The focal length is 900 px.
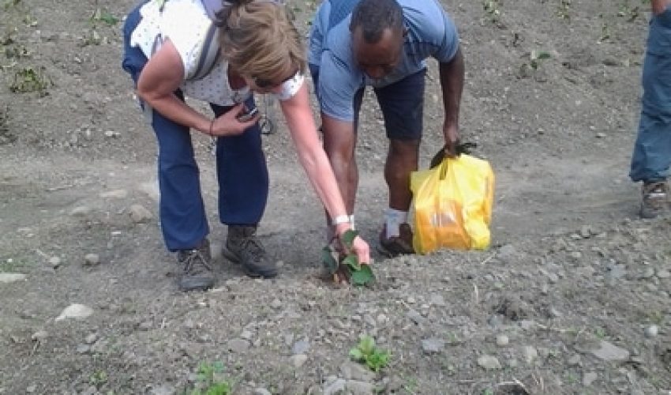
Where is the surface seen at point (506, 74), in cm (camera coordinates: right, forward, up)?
(131, 693, 94)

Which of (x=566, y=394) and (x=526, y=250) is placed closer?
(x=566, y=394)

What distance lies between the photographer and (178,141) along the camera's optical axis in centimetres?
364

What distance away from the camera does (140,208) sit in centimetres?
485

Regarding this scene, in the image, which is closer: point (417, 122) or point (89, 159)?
point (417, 122)

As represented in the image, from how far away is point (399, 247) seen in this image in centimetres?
450

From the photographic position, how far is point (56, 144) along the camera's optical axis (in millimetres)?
5867

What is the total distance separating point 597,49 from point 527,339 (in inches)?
197

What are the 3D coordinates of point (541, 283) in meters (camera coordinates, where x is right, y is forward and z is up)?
(0.78, 3.43, -0.32)

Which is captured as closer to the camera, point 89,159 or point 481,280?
point 481,280

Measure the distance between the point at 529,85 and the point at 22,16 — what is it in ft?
12.9

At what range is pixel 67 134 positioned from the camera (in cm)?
592

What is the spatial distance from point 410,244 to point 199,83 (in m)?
1.46

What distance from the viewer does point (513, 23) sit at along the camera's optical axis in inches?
299

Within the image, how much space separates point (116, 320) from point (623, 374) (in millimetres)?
1833

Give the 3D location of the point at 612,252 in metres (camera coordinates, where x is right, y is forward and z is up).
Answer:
(1.14, 3.72, -0.23)

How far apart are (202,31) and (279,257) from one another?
154 centimetres

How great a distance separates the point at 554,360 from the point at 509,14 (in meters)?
5.35

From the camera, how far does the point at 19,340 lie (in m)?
3.42

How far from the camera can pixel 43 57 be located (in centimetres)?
644

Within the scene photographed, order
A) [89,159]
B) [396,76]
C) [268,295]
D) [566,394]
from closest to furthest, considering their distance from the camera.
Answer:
[566,394] → [268,295] → [396,76] → [89,159]

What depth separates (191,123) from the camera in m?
3.54

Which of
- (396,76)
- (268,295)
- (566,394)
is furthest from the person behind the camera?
(396,76)
